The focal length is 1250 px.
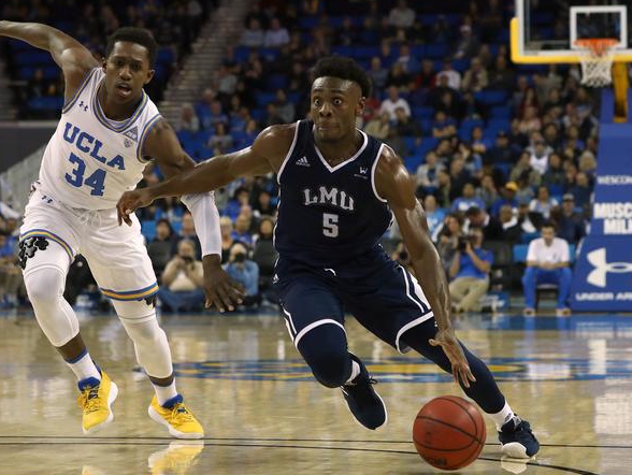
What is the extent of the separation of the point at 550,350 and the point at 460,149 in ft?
25.6

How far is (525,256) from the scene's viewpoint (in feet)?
55.1

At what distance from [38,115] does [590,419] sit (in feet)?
57.4

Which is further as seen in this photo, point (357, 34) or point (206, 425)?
point (357, 34)

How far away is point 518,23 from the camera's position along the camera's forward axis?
14912 mm

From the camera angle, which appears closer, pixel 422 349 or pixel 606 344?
pixel 422 349

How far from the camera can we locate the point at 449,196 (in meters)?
17.8

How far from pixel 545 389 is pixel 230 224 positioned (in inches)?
351

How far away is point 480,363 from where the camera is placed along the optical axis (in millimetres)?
5915

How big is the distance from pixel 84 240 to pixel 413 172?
512 inches

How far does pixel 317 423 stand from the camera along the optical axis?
277 inches

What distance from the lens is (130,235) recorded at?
669 cm

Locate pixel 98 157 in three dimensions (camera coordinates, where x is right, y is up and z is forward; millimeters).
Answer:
(-1134, 417, 6542)

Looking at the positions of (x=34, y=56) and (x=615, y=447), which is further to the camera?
(x=34, y=56)

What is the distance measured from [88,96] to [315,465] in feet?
7.60

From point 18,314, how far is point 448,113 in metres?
7.77

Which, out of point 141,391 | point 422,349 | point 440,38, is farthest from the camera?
point 440,38

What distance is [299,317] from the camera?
5974 millimetres

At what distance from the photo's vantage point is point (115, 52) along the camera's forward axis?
6385mm

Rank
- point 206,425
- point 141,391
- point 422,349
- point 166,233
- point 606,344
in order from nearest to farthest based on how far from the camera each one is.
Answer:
point 422,349 < point 206,425 < point 141,391 < point 606,344 < point 166,233

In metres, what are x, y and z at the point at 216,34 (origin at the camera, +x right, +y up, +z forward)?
(-2.02, 4.11, 25.48)

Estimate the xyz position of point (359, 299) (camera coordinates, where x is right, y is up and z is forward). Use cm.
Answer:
(21, -30, 612)

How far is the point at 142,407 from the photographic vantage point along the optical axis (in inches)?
306
